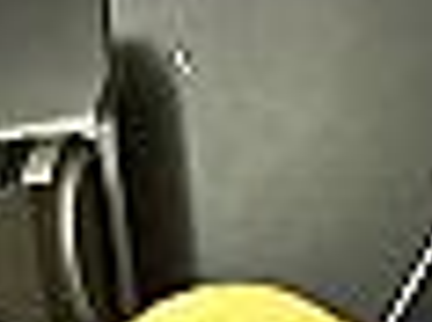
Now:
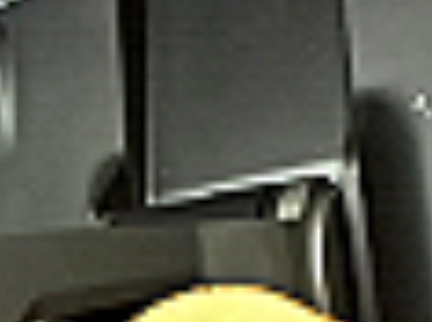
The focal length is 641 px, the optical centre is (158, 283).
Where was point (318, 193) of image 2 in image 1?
[69, 154]
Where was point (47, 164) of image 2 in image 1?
out of view
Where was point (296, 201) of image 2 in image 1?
[47, 161]
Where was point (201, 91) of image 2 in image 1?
out of view
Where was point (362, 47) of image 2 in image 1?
out of view
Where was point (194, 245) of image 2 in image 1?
out of view
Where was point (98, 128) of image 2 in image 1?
out of view
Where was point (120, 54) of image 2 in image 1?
out of view
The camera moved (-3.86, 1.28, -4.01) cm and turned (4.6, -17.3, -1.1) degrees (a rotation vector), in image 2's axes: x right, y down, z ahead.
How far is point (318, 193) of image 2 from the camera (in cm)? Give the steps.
Match in image 1: (69, 154)
Lens distortion: small
Corrected for the turn = (69, 154) rotated by (-4.6, 17.3, 1.1) degrees = (266, 207)
Disparity in x = 266 - 318 = -52 px
Pixels from centre = 266 - 158 = 108 px
Depth = (focal length * move right - pixels from centre * move ahead) / disparity = (641 * (-3.86) - 108 * (-4.01)) / (-52) = (-2474.26 - (-433.08)) / (-52) = -2041.18 / (-52) = 39.3 cm
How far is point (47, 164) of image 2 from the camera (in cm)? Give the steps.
Match in image 1: out of view, so can't triangulate
Depth by eye ≈ 58.9 cm
